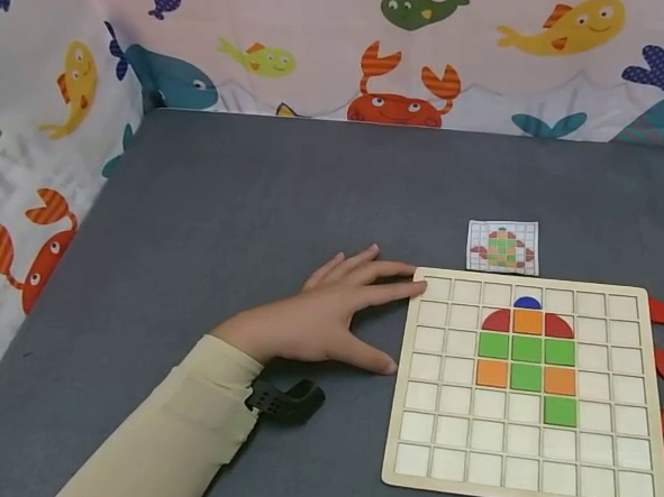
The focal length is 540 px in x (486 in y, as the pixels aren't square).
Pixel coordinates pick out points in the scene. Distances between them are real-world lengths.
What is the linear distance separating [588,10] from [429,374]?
395 mm

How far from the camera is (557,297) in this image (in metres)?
0.488

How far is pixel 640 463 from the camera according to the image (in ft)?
1.292

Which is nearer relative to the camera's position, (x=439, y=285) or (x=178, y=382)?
(x=178, y=382)

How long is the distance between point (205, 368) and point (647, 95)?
518 mm

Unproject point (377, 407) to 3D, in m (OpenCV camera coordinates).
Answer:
(0.039, 0.151, 0.459)

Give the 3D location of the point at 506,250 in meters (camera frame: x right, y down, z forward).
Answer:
(0.175, 0.002, 0.532)

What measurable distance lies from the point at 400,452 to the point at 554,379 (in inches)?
5.85

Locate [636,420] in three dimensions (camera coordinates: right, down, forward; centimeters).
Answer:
(24.9, 15.7, 41.1)

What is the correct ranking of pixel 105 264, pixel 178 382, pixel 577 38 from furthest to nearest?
pixel 105 264
pixel 577 38
pixel 178 382

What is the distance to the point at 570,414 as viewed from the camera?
1.395ft

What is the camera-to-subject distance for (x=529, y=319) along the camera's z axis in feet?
1.578

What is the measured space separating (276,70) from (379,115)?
127 millimetres

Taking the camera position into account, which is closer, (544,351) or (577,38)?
(544,351)

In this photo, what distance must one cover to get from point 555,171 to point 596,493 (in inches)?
14.23

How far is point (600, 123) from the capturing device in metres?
0.584

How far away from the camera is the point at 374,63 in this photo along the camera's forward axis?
1.949 ft

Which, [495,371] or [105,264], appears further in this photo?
[105,264]

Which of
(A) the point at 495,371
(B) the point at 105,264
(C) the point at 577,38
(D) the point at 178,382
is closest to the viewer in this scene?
(D) the point at 178,382

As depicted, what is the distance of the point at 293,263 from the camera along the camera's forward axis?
22.24 inches

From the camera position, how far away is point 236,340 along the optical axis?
431 mm

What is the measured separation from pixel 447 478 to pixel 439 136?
41.6cm

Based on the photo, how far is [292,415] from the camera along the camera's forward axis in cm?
44.9
